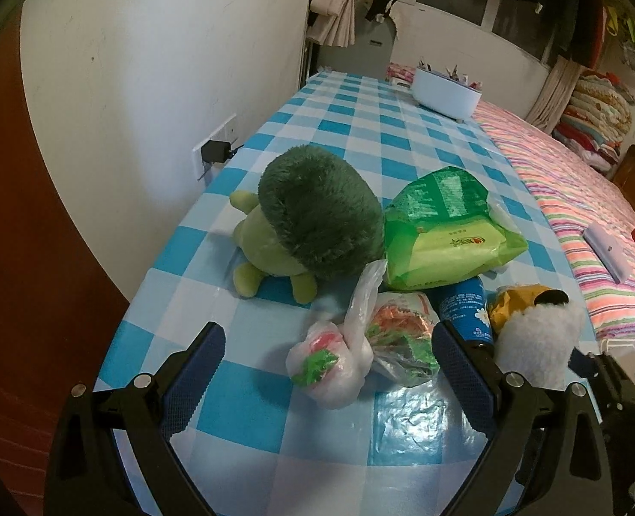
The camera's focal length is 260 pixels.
Input: how far away is point (197, 353) from the camera in this shot
Output: 86 millimeters
Input: Checking: how far is point (431, 329) from point (197, 353)?
Output: 130 millimeters
Input: For point (501, 380) and point (409, 181), whose distance to the camera is larger?
Output: point (409, 181)
Input: How far does the camera sit from point (497, 340)?
Output: 147 millimeters
Input: Does point (431, 329) fall at a range of less than 87 millimeters from the camera? Return a boolean.
Output: false
Input: For my depth test, please say which of point (372, 273) and point (285, 66) is the farther object.
Output: point (285, 66)
